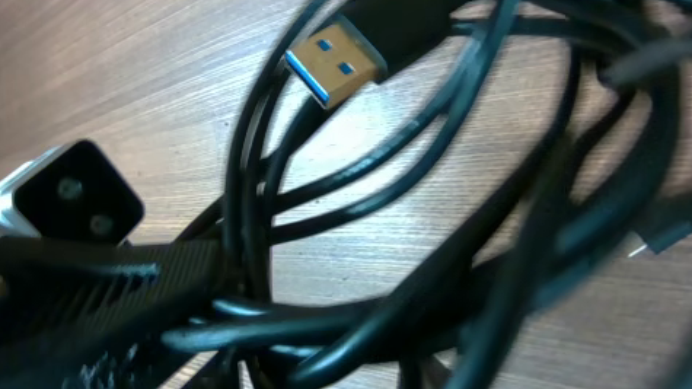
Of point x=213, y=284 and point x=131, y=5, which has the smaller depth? point x=213, y=284
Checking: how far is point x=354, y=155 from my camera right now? roughly 335 millimeters
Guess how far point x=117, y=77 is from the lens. roughly 494 millimeters
